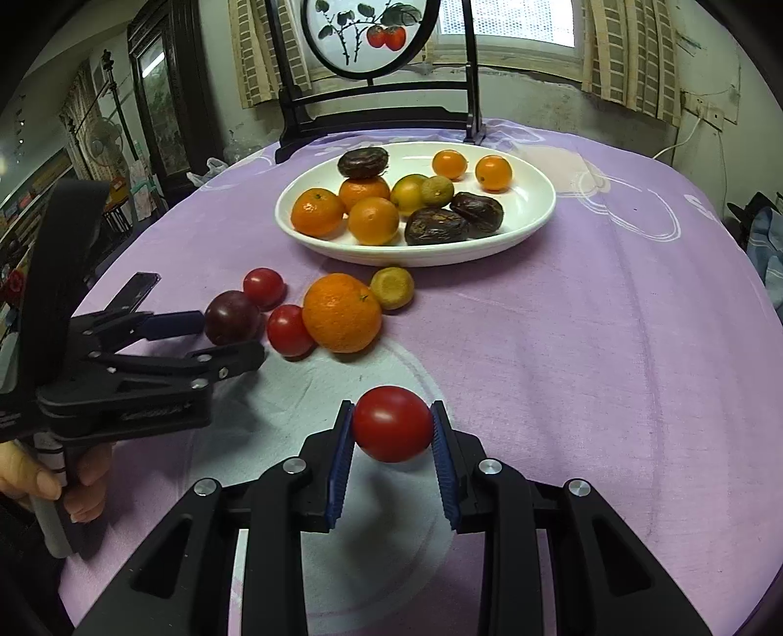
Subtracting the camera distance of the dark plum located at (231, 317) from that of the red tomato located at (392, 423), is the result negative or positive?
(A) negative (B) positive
A
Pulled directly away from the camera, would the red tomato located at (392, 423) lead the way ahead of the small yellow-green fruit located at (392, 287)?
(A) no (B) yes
A
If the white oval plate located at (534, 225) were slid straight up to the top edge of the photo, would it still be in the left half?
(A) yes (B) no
B
